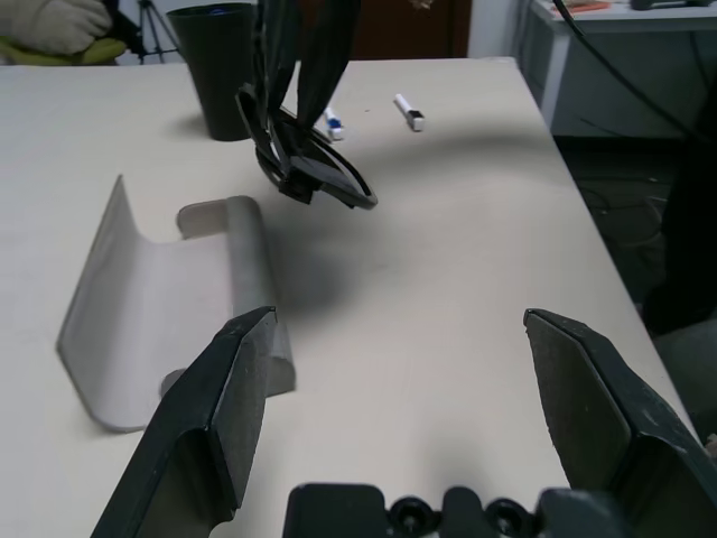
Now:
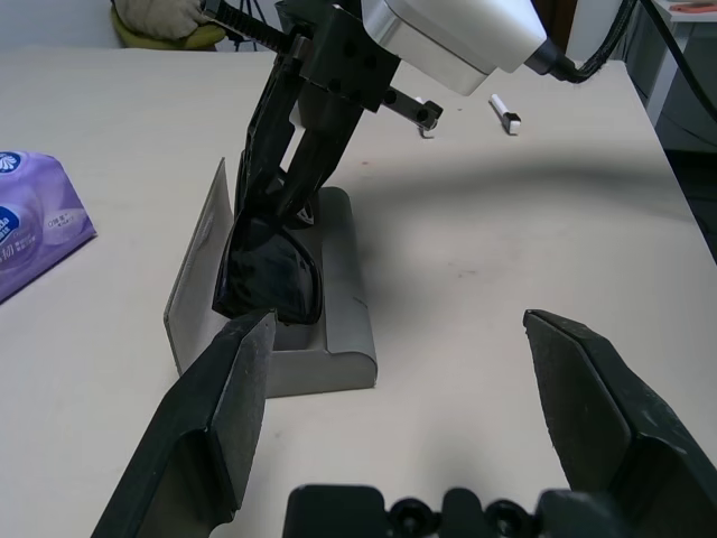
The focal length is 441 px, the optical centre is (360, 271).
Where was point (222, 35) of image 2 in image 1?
[122, 48]
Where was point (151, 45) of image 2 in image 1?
[42, 61]
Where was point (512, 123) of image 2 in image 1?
[416, 120]
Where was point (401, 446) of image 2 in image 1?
[324, 445]
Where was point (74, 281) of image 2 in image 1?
out of view
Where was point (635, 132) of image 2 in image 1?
[527, 121]
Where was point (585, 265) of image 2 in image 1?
[489, 248]
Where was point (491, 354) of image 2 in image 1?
[406, 343]
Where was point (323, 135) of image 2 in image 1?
moved
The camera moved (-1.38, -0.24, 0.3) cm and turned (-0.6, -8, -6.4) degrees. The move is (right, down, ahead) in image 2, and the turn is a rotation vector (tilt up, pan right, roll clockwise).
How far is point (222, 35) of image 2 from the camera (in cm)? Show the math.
Same point in image 1: (122, 48)
Lens distortion: small
Without the rotation = (122, 48) rotated by (0.6, 8, 6.4) degrees = (220, 35)
Parallax in x = 220 - 222 = -2 px, too small to triangulate
Estimated depth ≈ 170.3 cm
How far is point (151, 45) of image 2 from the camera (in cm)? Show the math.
Same point in image 1: (42, 61)
Lens distortion: small
Without the rotation = (42, 61) rotated by (0.6, 8, 6.4) degrees = (149, 44)
Parallax in x = 149 - 151 = -2 px, too small to triangulate
Estimated depth ≈ 158.5 cm
